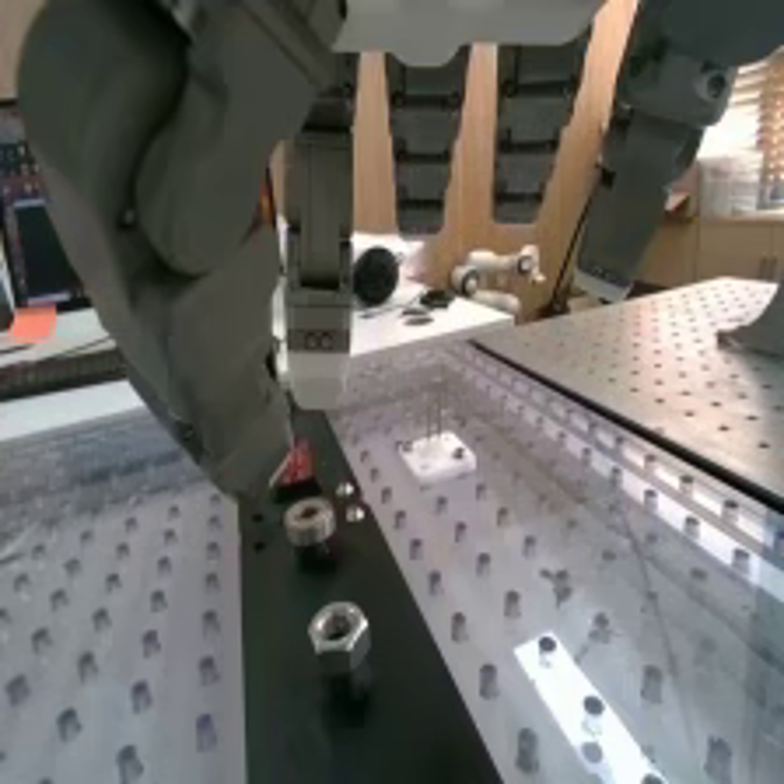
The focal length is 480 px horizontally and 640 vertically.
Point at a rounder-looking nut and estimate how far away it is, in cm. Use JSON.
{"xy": [337, 631], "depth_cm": 17.0}
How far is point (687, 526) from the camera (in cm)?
22.8
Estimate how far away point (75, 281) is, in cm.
98.6
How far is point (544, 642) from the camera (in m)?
0.18
